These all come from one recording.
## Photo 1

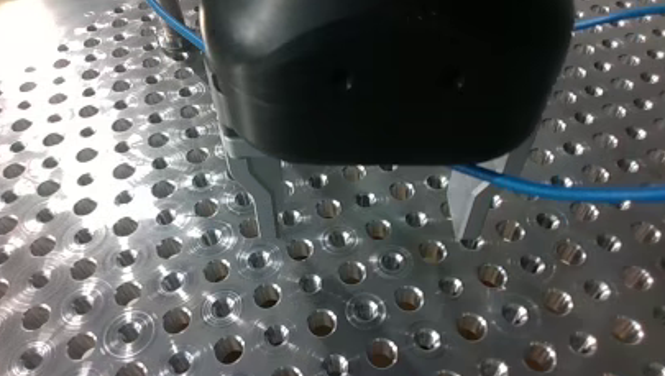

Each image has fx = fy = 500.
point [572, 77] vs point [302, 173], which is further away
point [572, 77]
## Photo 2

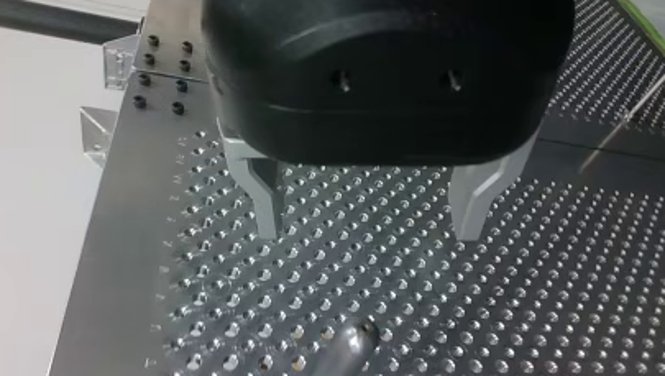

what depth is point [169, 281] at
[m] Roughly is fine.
0.31 m
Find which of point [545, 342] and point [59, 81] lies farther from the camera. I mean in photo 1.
point [59, 81]
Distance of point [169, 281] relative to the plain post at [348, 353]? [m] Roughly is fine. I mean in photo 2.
0.20 m
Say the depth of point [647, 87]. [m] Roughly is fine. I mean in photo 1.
0.22 m
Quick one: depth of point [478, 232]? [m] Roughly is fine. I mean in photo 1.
0.17 m
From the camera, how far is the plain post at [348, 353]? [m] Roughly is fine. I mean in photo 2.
0.14 m
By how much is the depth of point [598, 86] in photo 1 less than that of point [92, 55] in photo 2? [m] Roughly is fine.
0.30 m
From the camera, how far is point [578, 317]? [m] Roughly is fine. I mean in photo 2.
0.39 m
